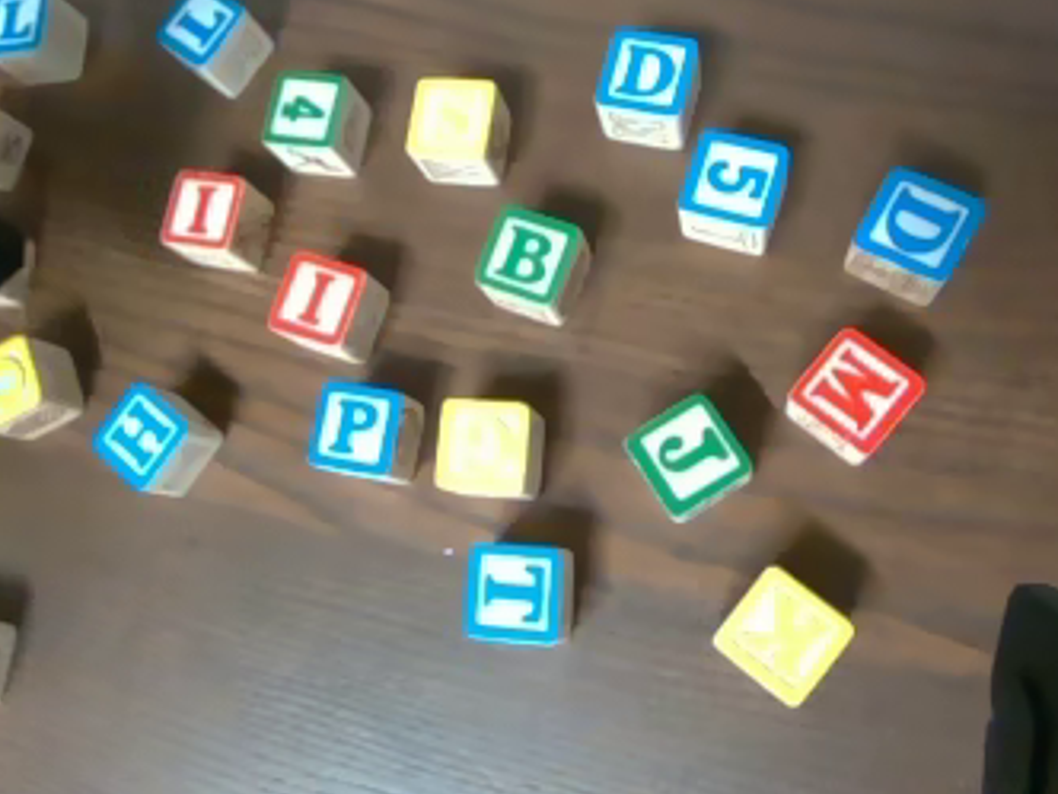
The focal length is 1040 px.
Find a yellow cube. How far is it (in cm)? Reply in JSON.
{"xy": [785, 636], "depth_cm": 30.6}
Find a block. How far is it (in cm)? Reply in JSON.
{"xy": [922, 221], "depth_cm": 32.1}
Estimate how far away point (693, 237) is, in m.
0.368
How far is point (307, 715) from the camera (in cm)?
37.1
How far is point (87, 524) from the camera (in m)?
0.413
